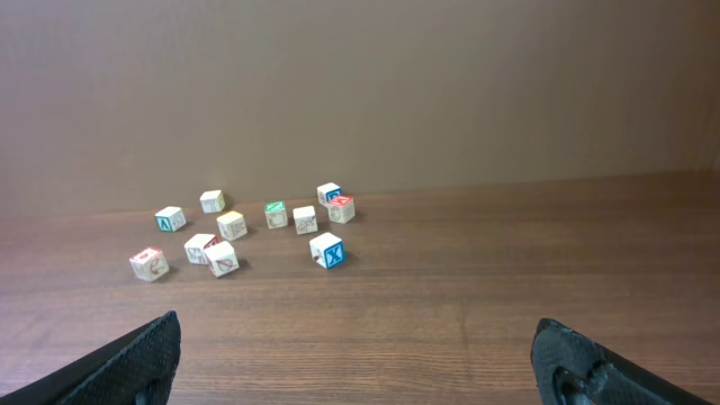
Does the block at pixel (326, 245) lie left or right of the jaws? It's left for the block at pixel (326, 245).
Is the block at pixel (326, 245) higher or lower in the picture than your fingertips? In the picture, the block at pixel (326, 245) appears higher than the fingertips.
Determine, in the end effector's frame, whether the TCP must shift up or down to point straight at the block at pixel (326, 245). To aim directly at the block at pixel (326, 245), the end effector must shift, in its own frame, down.
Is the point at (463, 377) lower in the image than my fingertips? Yes.
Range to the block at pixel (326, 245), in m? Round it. The camera is 0.45 meters from the block at pixel (326, 245).
